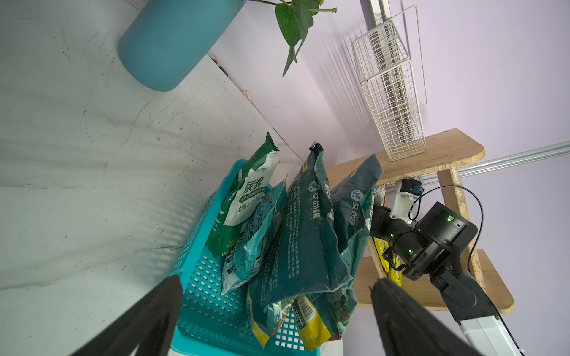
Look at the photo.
Taken left-right from the claw, the green fertilizer bag @ (246, 192) is located 0.049 m to the left.
The green fertilizer bag @ (246, 192) has a depth from the camera of 0.293 m.
